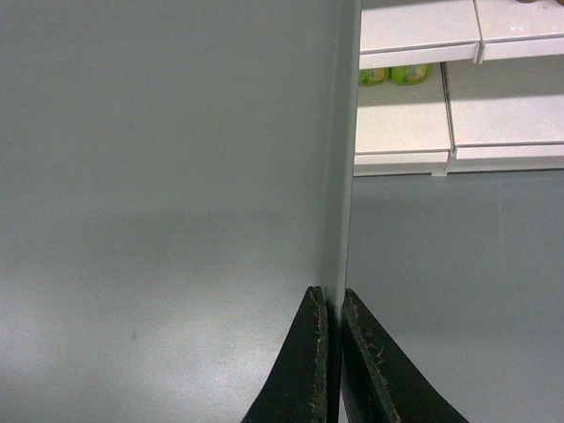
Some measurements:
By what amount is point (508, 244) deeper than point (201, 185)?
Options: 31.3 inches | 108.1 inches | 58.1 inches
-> 31.3 inches
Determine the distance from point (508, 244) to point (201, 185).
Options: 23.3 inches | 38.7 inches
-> 38.7 inches
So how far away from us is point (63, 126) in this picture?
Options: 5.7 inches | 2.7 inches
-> 5.7 inches
